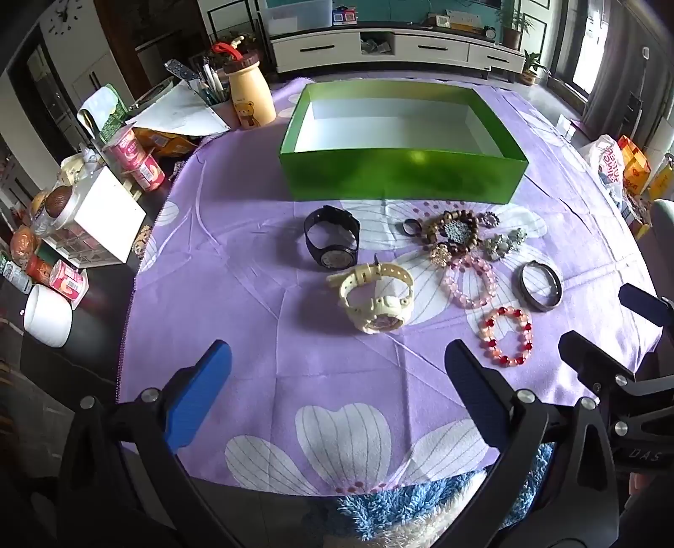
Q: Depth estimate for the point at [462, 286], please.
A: The depth is 23.3 centimetres.
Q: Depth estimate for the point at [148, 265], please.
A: The depth is 28.1 centimetres.
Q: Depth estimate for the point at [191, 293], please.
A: The depth is 25.5 centimetres.
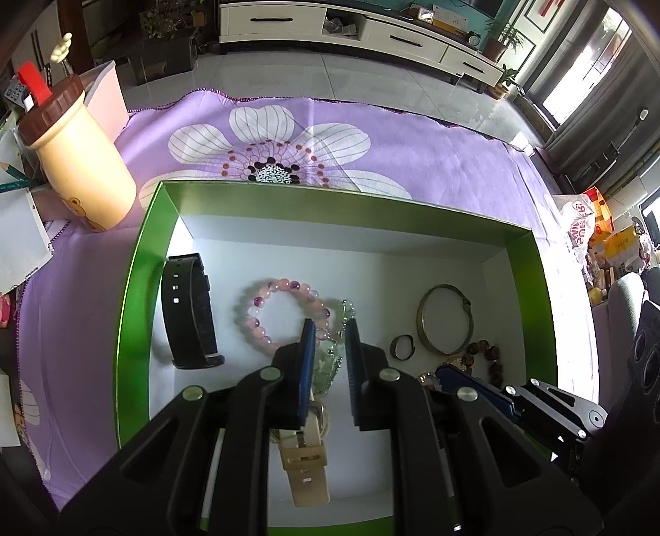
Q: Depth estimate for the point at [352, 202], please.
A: The depth is 14.3 centimetres.
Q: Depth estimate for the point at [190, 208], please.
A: The depth is 14.1 centimetres.
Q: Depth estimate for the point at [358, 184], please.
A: The depth is 23.4 centimetres.
